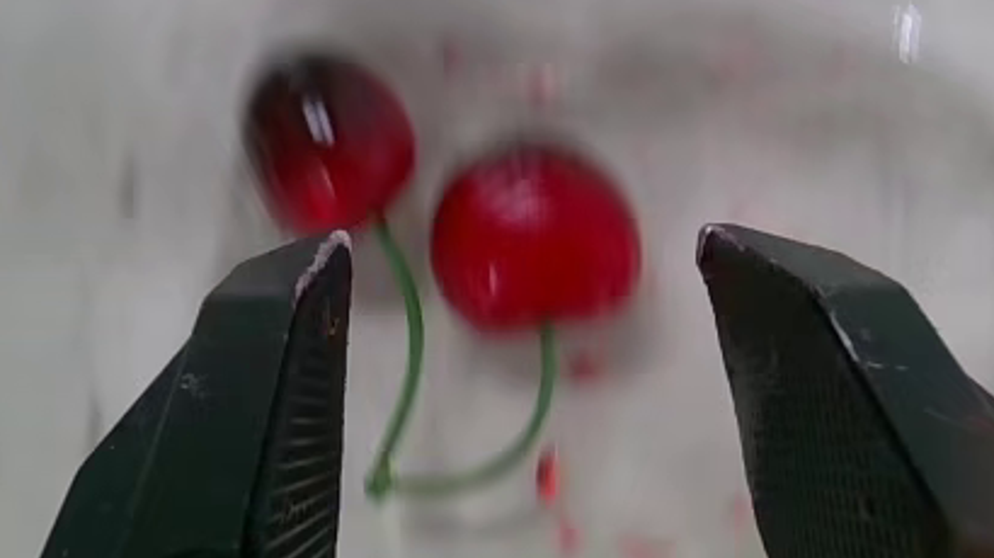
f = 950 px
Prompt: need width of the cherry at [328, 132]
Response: 1.0 inches

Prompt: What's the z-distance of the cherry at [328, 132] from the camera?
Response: 5.6 inches

